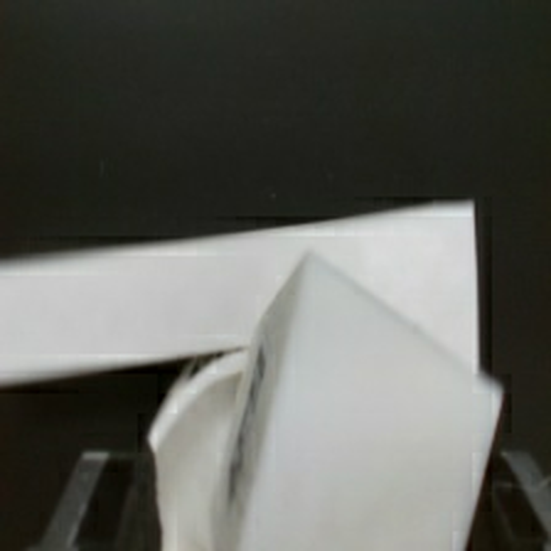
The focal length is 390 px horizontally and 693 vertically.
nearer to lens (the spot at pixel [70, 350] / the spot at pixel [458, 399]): spot at pixel [458, 399]
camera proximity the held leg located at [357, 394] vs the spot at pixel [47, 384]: held leg located at [357, 394]
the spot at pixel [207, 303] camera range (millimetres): 124
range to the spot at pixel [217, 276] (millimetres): 124
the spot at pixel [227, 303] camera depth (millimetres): 124
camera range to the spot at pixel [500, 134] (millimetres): 156
